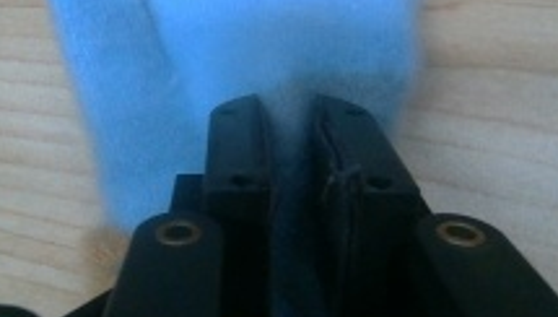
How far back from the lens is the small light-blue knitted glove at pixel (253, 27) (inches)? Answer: Roughly 4.6 inches
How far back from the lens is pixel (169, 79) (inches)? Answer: Roughly 4.5 inches
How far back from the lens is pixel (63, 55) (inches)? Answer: Roughly 5.0 inches
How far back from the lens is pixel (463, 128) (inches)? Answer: Roughly 4.7 inches
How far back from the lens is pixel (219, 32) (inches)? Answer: Roughly 4.6 inches
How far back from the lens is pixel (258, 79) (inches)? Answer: Roughly 4.4 inches
